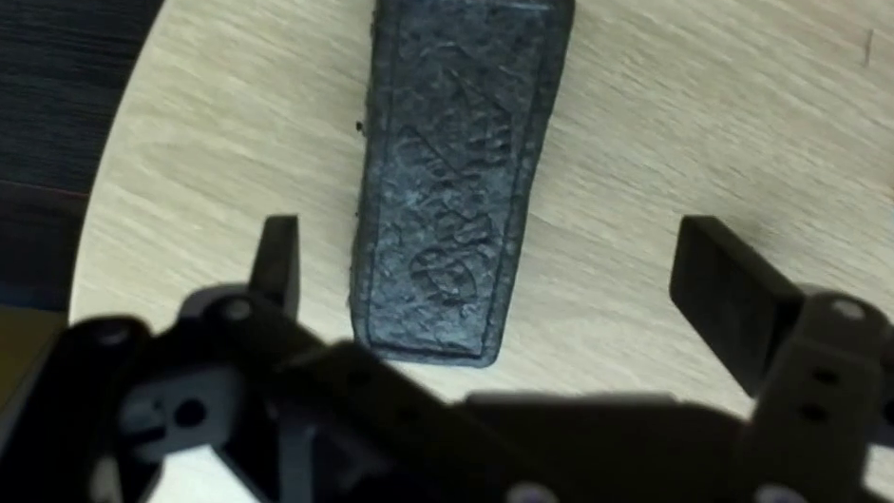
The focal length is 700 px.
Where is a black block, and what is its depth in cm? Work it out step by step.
Position in the image: (472, 19)
Opposite edges: (367, 148), (537, 164)
Size in the image = √((537 − 367)² + (164 − 148)²) = 171 px
True size ≈ 4.6 cm
Distance from the camera = focal length × true size ÷ size in the image = 700 × 4.6 ÷ 171 = 18.8 cm
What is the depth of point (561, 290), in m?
0.240
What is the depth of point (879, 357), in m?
0.103
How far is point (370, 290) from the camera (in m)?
0.213
